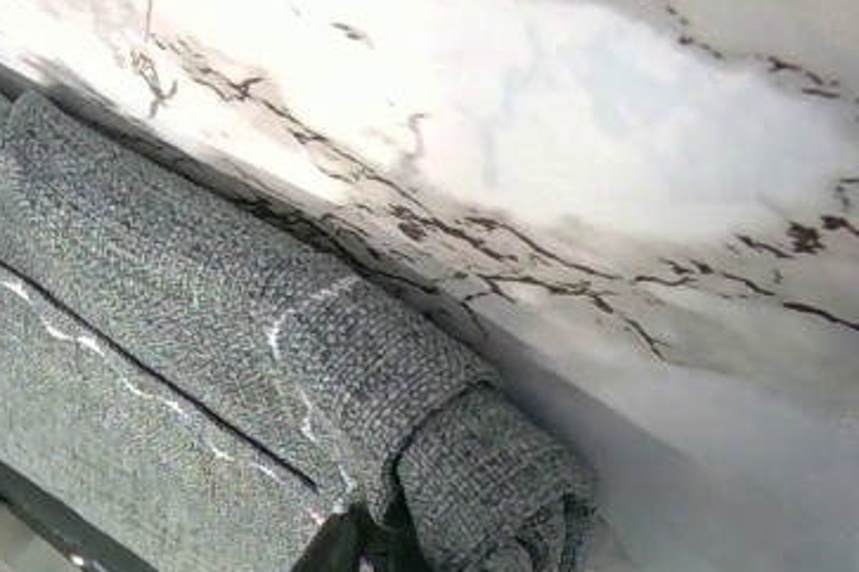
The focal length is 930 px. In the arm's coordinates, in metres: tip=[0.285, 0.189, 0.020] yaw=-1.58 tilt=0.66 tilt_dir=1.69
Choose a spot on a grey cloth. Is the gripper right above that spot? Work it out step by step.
Grey cloth: pixel (185, 372)
Spot straight below the gripper: (415, 488)
Error right in the image ≈ -0.036 m
Error up in the image ≈ 0.016 m
Image right, in the arm's axes = (cos(yaw), sin(yaw)) = (cos(-1.58), sin(-1.58)) = (-0.009, -1.000)
Image up, in the arm's axes = (-sin(yaw), cos(yaw)) = (1.000, -0.009)
Move = error right × image right + error up × image up = -0.036 × (-0.009, -1.000) + 0.016 × (1.000, -0.009) = (0.016, 0.036) m
Target = tip + move = (0.285, 0.189) + (0.016, 0.036) = (0.301, 0.225) m
Distance to move = √(0.016² + 0.036²) = 0.039 m
Lined up (within 0.02 m)? 0.039 ≥ 0.02, so no
